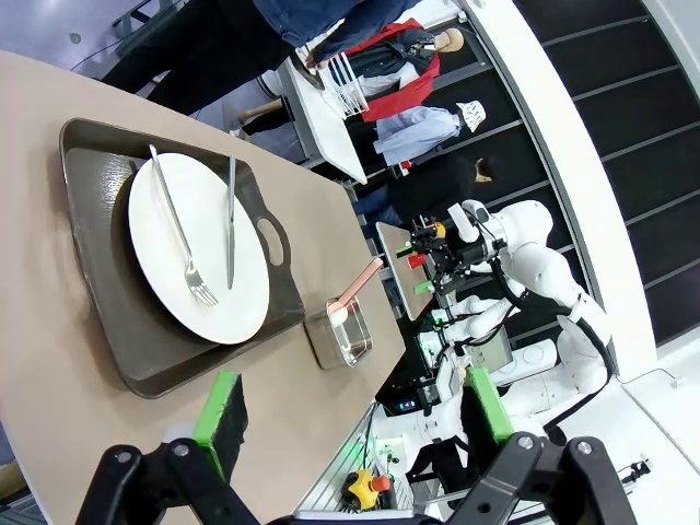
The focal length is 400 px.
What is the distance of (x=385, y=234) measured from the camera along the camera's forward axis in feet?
7.558

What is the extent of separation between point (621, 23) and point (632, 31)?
17.1 cm

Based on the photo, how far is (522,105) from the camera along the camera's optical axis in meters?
4.145

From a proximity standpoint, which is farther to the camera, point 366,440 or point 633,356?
point 633,356

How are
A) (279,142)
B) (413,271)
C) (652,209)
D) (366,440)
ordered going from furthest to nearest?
(652,209) > (279,142) > (413,271) > (366,440)

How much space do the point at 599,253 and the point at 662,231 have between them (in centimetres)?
92.9

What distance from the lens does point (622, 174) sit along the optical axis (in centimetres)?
378.3

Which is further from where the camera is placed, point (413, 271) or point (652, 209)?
point (652, 209)

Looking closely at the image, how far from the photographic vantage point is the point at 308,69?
1449 mm

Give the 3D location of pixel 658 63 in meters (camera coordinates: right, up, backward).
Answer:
(3.858, 2.548, -3.369)

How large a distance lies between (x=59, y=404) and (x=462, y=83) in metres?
5.114

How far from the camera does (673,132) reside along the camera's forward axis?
3.468 m

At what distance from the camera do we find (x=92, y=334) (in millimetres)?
301

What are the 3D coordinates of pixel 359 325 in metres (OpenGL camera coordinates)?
(0.021, -0.120, -0.831)

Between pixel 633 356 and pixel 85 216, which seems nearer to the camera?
pixel 85 216

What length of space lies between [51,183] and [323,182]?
846 millimetres

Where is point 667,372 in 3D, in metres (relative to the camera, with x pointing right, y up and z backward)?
(3.699, -1.208, -3.445)

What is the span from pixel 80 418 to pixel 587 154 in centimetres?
489.2

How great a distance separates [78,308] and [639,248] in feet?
16.756

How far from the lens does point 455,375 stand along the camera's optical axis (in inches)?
103.58

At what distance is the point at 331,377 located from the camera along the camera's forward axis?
2.333 feet

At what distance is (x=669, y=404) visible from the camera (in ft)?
9.550

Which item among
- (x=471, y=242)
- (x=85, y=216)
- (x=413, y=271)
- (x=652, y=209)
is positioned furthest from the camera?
(x=652, y=209)
